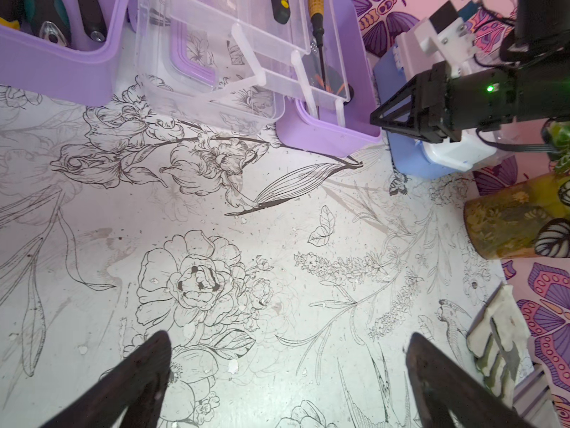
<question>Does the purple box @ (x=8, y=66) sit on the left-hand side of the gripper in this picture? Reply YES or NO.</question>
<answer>YES.</answer>
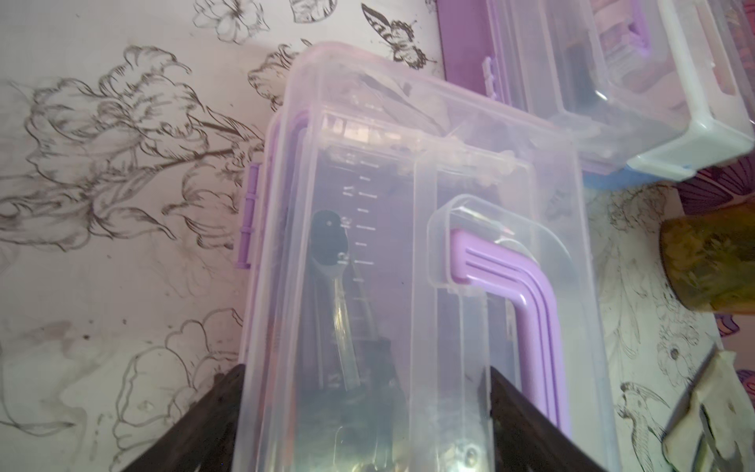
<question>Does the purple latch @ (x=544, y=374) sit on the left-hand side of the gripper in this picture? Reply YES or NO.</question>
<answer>NO.</answer>
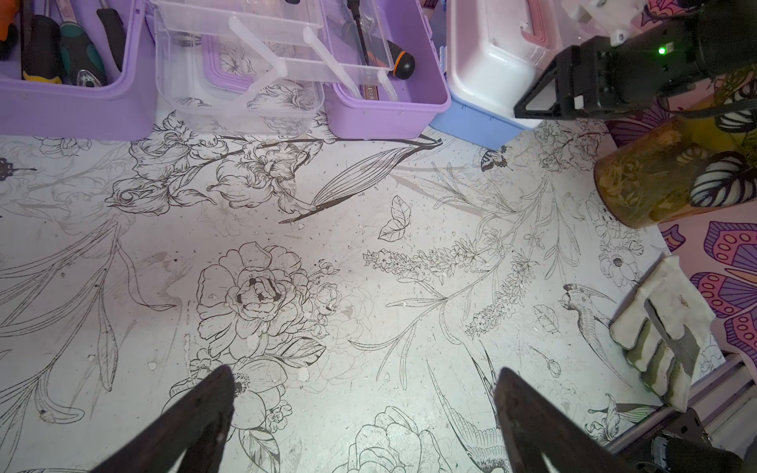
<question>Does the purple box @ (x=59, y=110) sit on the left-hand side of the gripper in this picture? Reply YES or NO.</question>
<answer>YES.</answer>
